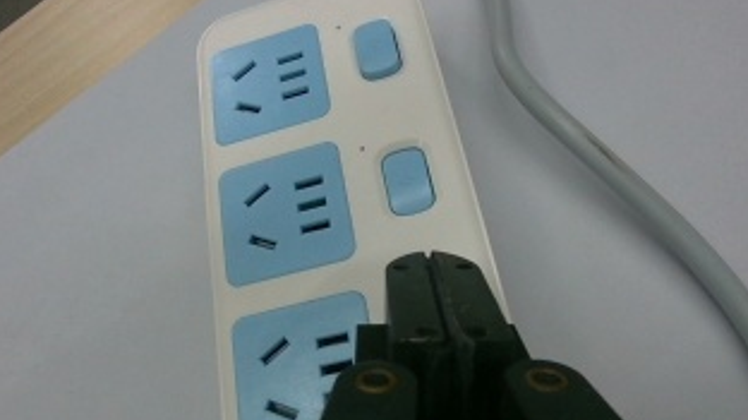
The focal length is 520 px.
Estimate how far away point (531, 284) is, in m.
0.15
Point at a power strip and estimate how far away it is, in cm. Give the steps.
Location: (286, 198)
Edges: (212, 244), (466, 174)
Span in pixels = sqrt((466 - 212)^2 + (244 - 174)^2) = 263 px
Real span ≈ 6.8 cm
Distance = focal length * real span / span in pixels = 520 * 6.8 / 263 = 13.4 cm
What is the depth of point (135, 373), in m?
0.16
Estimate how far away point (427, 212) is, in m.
0.13
